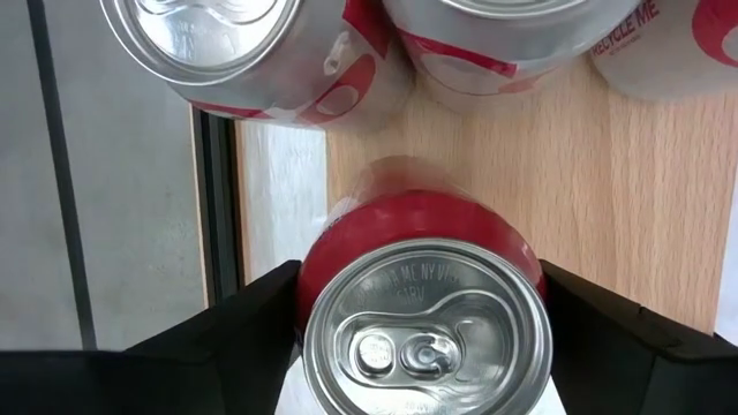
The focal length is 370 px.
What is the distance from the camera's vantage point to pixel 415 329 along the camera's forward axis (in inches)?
2.92

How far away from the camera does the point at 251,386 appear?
0.073 meters

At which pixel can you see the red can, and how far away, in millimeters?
[424, 309], 74 millimeters

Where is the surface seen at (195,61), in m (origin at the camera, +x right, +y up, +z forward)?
(-0.036, 0.031, 0.076)

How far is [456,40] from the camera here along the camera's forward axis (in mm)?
80

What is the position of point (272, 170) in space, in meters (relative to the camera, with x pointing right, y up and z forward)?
(-0.061, 0.025, 0.228)

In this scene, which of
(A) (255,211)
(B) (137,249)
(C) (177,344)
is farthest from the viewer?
(B) (137,249)

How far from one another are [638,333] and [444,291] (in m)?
0.034

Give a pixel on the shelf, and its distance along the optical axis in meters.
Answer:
(623, 196), 0.167 meters

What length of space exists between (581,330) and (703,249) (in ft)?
0.449

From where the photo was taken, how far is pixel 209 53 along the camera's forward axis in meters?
0.075

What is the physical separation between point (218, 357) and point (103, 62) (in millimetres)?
1315

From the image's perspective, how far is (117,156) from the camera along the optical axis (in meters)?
1.099

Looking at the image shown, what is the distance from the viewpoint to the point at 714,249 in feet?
0.538

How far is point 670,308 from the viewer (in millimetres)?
171

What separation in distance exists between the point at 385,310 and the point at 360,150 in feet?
0.409

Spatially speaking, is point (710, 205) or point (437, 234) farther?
point (710, 205)

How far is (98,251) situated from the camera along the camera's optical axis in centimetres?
119.0

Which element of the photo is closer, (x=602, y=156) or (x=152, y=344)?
(x=152, y=344)
